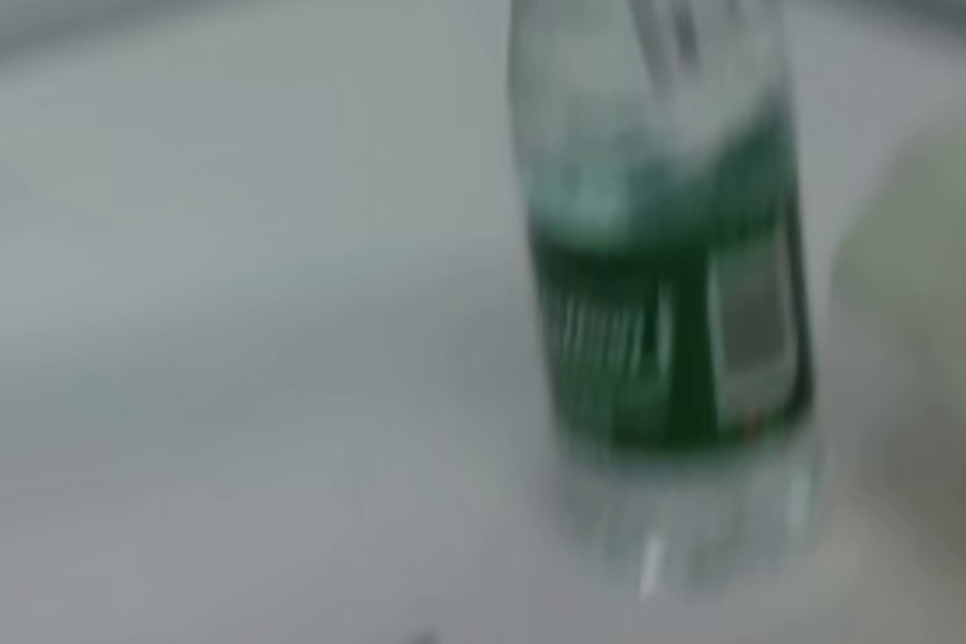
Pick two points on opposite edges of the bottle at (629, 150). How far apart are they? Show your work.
Physical span ≈ 5.6 cm
Edges: (521, 163), (792, 132)
Apparent span = sqrt((792 - 521)^2 + (163 - 132)^2) = 273 px
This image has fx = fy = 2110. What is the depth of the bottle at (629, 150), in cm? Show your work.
Depth = focal length * physical span / apparent span = 2110 * 5.6 / 273 = 43.3 cm
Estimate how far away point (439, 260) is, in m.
0.63
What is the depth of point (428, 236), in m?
0.64
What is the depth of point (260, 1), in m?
0.90
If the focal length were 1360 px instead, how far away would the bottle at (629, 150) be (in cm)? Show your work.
Depth = focal length * physical span / apparent span = 1360 * 5.6 / 273 = 27.9 cm
